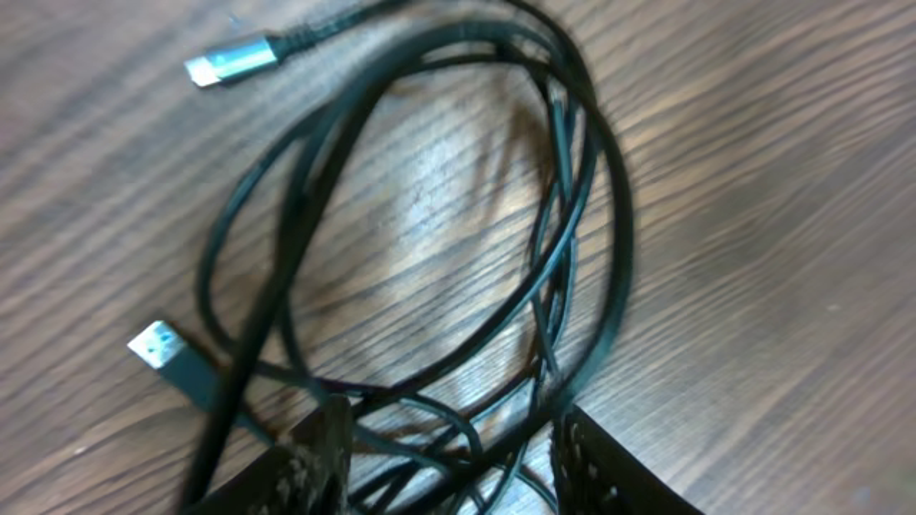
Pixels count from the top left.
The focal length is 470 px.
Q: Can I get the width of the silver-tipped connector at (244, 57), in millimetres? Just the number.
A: 13
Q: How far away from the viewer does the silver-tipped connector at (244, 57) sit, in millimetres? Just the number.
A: 160
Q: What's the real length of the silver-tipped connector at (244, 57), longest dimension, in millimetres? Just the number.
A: 29
